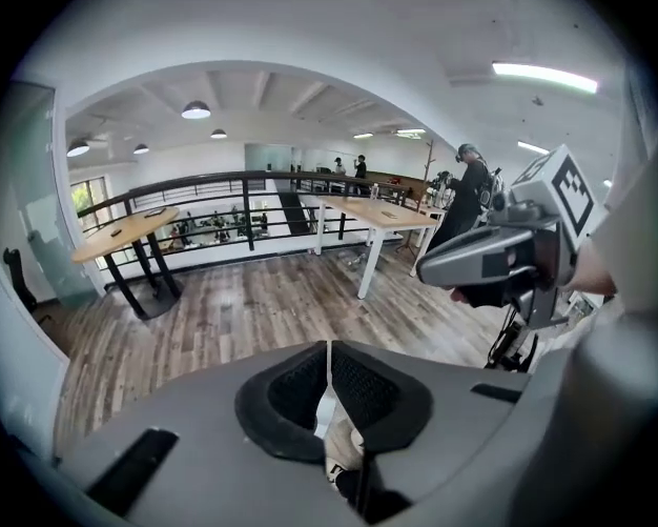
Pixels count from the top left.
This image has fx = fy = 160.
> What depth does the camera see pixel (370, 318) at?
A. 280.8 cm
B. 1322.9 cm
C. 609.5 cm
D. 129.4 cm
D
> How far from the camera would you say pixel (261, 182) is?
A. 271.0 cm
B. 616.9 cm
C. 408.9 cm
B
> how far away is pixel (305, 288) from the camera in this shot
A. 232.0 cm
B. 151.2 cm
B
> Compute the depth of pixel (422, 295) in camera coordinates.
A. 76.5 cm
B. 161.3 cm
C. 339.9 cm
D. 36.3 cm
B
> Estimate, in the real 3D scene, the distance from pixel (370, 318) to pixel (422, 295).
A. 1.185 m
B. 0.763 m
B
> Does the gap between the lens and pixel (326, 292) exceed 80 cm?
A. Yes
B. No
A
